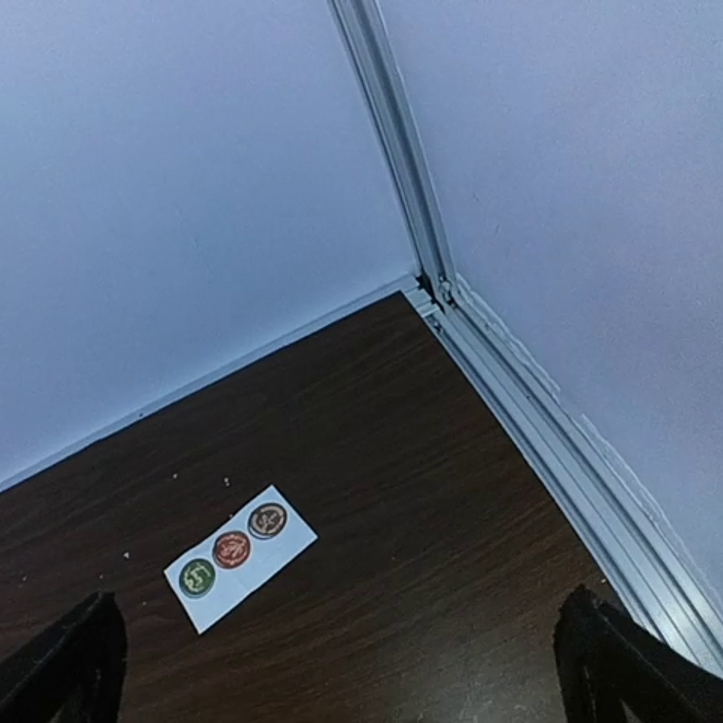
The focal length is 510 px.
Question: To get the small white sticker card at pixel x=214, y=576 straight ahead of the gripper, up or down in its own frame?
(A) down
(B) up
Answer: A

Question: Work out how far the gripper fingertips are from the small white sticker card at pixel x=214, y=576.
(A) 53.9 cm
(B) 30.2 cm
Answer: B

